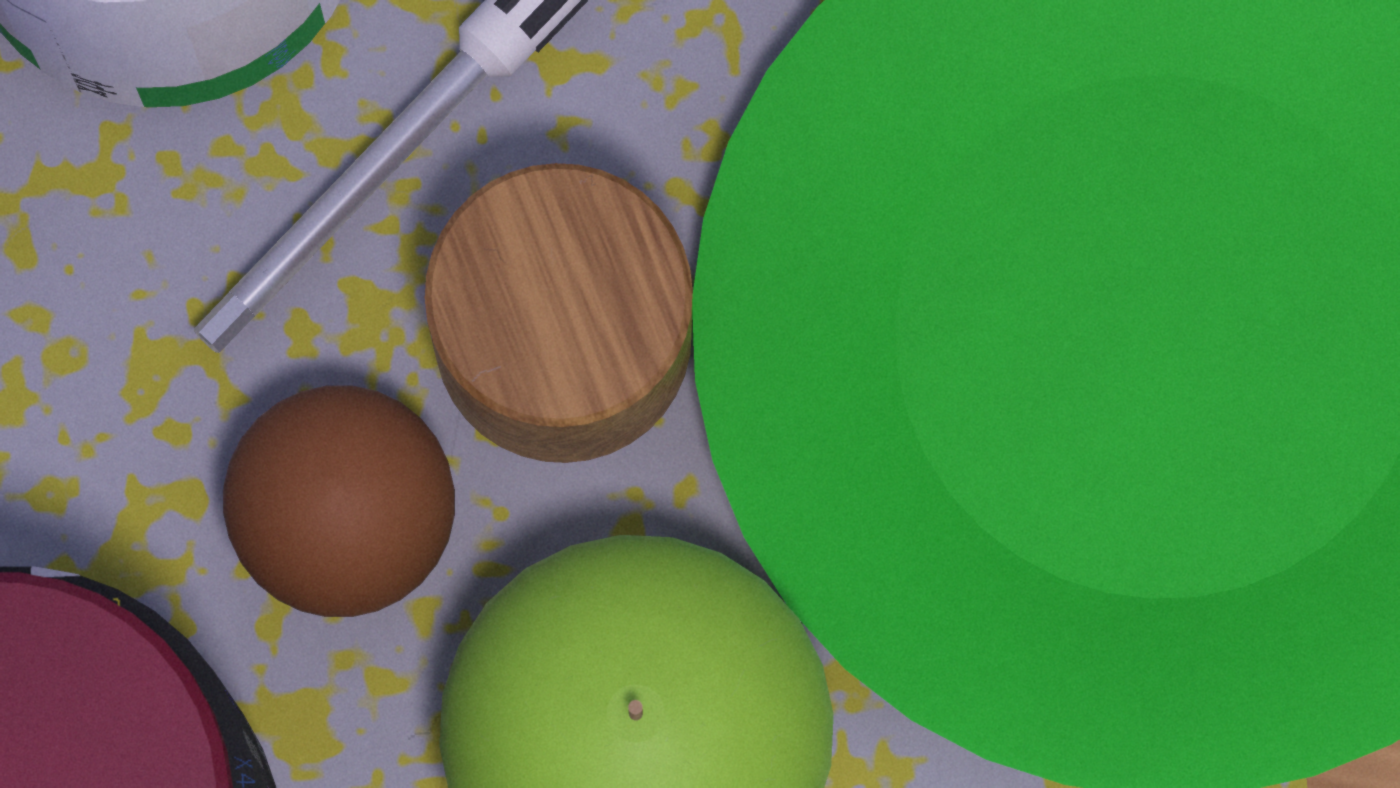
distance camera to the ball at pixel (x=339, y=501) = 40.9 inches
3D distance between the cylinder at pixel (x=560, y=312) and pixel (x=499, y=633) = 2.4 inches
the ball at pixel (x=339, y=501) distance from pixel (x=551, y=346) = 1.9 inches
depth reading for the cylinder at pixel (x=560, y=312) = 41.0 inches
pixel (x=60, y=593) camera depth = 38.7 inches
pixel (x=551, y=346) observed depth = 41.0 inches
pixel (x=499, y=633) camera range = 40.4 inches
